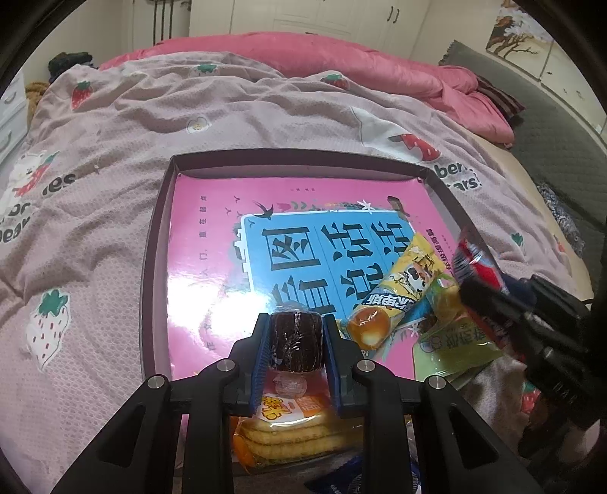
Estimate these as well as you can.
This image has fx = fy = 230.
### Give the pixel coordinates of the green packet.
(455,338)

### pale pink strawberry blanket visible? Return a boolean.
true

### Give me the depth of the spot at pixel (442,217). (Unit: inches) A rough figure will do.
9 inches

### In terms of distance to the camera, which is greater: the spot at pixel (362,440) or the pink tray seen at (159,228)?
the pink tray seen at (159,228)

